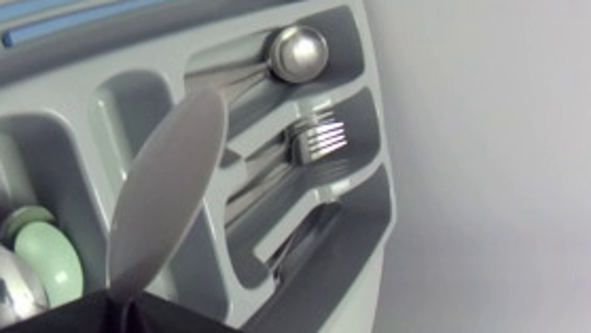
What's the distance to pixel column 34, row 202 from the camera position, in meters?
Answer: Approx. 0.17 meters.
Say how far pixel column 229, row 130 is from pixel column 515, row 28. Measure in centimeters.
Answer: Approx. 47 centimeters.
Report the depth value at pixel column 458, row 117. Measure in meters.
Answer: Approx. 0.65 meters.
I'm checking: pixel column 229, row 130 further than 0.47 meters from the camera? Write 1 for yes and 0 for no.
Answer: 0
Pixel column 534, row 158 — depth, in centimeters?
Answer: Approx. 62 centimeters.
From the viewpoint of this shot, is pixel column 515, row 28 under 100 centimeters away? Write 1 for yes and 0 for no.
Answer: 1
